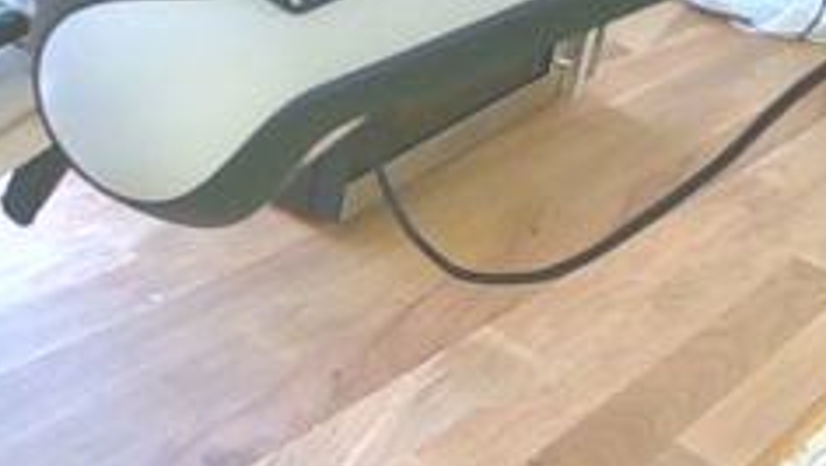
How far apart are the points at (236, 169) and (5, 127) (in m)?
0.196
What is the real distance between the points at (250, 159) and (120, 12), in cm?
5.7
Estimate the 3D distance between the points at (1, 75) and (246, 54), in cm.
18.4
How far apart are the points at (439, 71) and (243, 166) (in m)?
0.070
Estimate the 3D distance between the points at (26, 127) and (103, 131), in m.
0.185
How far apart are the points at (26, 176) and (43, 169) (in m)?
0.015
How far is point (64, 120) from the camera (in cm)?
42.9
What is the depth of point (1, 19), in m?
0.546
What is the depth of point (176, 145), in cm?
41.2
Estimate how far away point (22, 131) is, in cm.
59.5
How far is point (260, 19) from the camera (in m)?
0.393
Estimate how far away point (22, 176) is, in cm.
71.1
